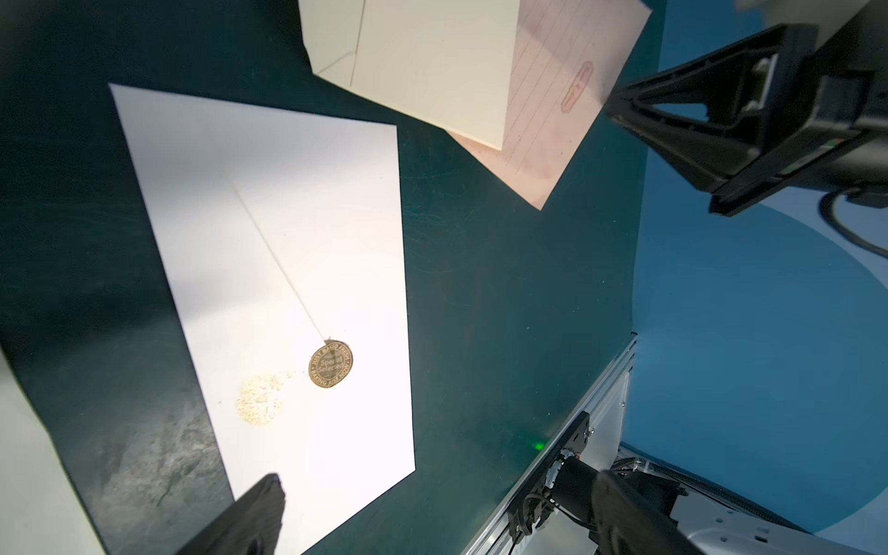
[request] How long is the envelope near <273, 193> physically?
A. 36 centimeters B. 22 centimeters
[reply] B. 22 centimeters
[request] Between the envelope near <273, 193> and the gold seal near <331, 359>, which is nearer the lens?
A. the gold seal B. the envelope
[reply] B. the envelope
